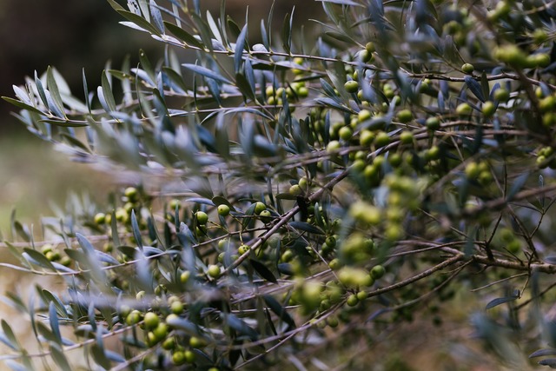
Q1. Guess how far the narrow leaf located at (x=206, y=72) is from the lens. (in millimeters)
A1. 634mm

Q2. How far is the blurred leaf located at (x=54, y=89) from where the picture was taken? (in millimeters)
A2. 650mm

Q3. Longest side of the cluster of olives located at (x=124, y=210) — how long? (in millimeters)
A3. 56mm

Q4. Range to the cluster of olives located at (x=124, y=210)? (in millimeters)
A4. 773mm

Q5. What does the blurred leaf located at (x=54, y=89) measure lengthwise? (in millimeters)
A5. 44mm

